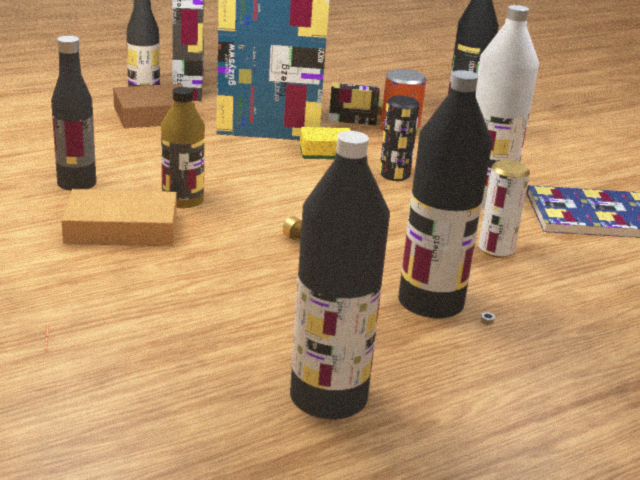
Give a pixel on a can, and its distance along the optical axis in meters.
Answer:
[399,138], 1.509 meters

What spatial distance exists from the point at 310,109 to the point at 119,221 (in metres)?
0.488

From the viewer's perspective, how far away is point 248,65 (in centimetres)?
160.6

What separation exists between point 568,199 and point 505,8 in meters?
1.246

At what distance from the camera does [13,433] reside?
953mm

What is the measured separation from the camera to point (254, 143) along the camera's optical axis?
5.403ft

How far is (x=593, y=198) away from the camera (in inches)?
59.39

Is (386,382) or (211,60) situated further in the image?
(211,60)

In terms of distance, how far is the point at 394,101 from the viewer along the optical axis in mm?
1498

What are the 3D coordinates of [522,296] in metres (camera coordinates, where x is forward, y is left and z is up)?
(1.258, -0.273, -0.076)

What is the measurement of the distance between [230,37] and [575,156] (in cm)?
65.7

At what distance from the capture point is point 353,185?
894 millimetres

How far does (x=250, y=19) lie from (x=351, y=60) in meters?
0.561

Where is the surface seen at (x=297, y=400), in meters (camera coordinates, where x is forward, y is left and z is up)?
(1.017, 0.025, -0.175)

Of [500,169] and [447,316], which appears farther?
[500,169]

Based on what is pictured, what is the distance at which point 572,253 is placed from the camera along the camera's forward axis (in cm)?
137.4

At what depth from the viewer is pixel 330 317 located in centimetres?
94.4

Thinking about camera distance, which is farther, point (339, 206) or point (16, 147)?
point (16, 147)

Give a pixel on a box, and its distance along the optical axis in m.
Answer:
(119, 218), 1.291 m
